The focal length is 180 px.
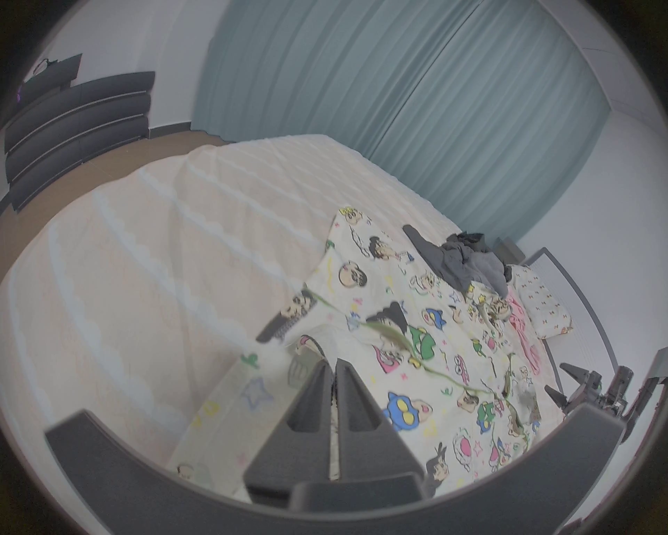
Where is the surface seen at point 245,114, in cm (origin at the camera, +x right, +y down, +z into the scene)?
(-71.7, -125.7, 111.3)

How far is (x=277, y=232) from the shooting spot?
0.716ft

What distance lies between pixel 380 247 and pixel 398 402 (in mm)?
219

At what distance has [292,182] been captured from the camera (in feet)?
1.08

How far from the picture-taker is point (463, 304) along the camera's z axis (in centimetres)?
33.4

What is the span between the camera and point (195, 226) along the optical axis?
0.536 ft

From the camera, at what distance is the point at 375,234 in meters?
0.31

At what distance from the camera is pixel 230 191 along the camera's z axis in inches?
8.93

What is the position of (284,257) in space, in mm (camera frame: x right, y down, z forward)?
(-55, -11, 198)

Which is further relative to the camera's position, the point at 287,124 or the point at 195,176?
the point at 287,124

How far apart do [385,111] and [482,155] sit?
0.81 m

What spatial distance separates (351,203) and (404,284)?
0.22 metres

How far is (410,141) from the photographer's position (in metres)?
1.07

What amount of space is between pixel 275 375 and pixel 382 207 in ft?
1.52

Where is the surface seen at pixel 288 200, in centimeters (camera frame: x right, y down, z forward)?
(-7.3, -10.9, 27.9)

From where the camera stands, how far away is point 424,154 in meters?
1.10

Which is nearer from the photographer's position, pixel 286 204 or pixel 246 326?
pixel 246 326

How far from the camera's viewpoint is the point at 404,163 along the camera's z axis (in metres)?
1.18

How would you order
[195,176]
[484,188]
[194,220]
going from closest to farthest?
[194,220]
[195,176]
[484,188]

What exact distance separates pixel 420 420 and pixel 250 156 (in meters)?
0.51

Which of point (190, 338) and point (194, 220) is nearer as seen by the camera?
point (190, 338)

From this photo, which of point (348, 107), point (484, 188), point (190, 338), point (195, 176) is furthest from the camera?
point (484, 188)

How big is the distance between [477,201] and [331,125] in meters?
1.33
